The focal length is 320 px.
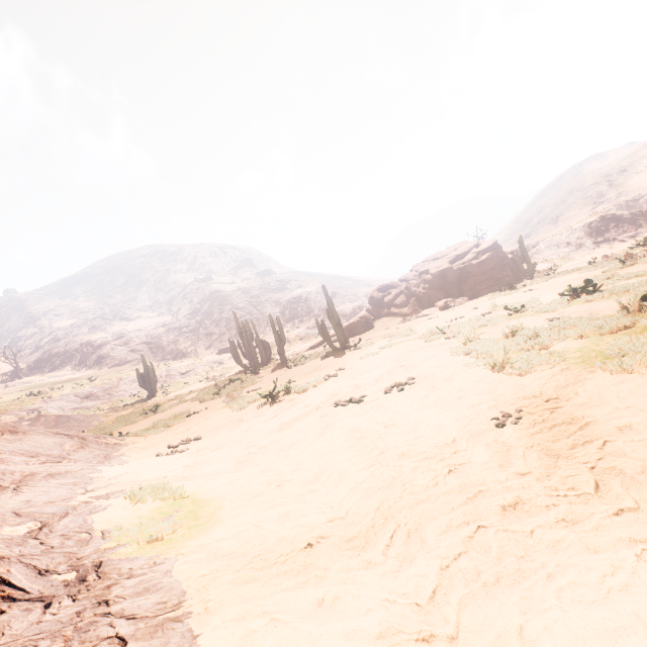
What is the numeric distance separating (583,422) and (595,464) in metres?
0.75

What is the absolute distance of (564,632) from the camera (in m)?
1.38

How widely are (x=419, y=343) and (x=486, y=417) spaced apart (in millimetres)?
7986

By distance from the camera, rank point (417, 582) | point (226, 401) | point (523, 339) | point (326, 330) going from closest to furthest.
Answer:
1. point (417, 582)
2. point (523, 339)
3. point (226, 401)
4. point (326, 330)

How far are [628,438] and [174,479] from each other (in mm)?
5134

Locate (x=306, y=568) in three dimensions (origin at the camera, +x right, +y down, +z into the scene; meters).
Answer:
(-0.11, 1.68, 2.22)

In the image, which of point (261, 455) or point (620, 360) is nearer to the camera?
point (620, 360)

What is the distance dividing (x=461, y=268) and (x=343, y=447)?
2443cm

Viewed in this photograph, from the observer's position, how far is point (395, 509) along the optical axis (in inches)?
105

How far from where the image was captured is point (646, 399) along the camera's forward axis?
312 centimetres

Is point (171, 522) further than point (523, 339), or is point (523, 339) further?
point (523, 339)

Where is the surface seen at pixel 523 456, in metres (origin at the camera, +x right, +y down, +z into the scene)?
(1.75, 1.16, 2.83)

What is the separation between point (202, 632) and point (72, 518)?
2434 millimetres

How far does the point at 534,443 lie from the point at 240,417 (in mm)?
7434

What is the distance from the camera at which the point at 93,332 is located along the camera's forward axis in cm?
6725

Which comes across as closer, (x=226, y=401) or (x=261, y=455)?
(x=261, y=455)

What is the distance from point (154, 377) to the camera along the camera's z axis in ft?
95.3

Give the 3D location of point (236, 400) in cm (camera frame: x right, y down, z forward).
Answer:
(-321, 284, 1187)

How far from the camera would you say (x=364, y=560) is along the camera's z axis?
2180 millimetres

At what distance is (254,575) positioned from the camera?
2.28 metres

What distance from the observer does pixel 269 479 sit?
4027 millimetres

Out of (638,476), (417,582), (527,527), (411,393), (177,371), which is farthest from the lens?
(177,371)

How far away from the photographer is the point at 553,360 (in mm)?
4918
